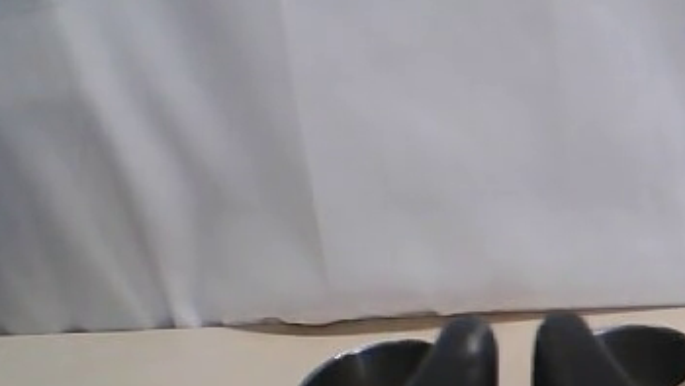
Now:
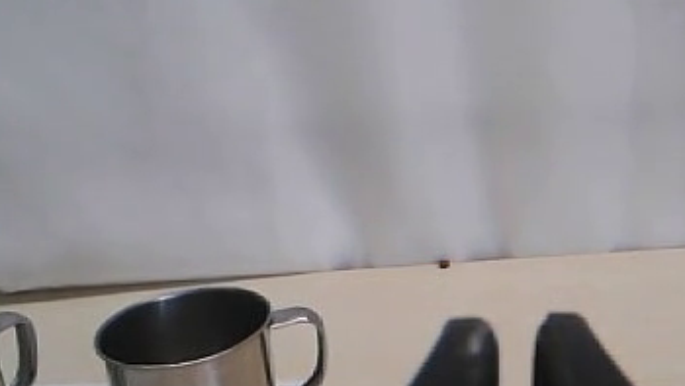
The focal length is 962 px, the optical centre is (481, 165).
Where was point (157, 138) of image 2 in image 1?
[569, 171]
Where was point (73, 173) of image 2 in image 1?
[495, 206]
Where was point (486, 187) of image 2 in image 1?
out of view
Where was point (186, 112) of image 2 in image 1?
[596, 145]
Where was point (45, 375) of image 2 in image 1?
out of view
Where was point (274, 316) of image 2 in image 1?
out of view
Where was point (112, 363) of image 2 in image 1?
out of view
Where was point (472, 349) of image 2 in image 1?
on the gripper
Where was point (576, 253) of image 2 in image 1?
out of view
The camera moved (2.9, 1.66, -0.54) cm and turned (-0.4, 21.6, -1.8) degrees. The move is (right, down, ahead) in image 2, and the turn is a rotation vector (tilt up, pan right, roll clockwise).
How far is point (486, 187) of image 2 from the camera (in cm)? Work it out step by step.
Same point in image 1: out of view, so can't triangulate
Depth ≈ 70.7 cm
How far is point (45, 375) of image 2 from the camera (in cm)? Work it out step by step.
Same point in image 1: out of view, so can't triangulate
Depth ≈ 59.9 cm
